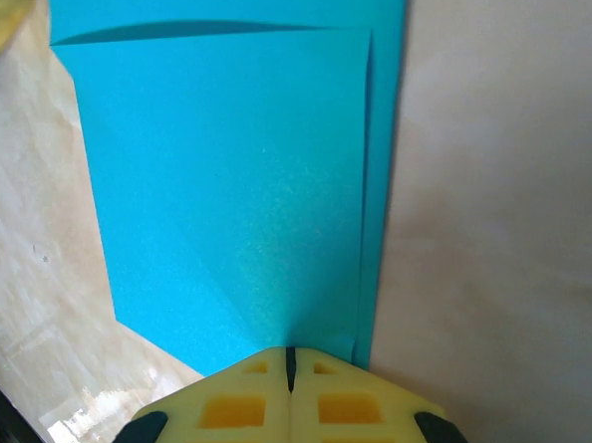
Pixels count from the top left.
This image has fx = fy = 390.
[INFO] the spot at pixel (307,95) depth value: 7 centimeters
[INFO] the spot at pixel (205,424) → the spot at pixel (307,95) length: 6 centimeters
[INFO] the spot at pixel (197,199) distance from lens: 9 centimeters
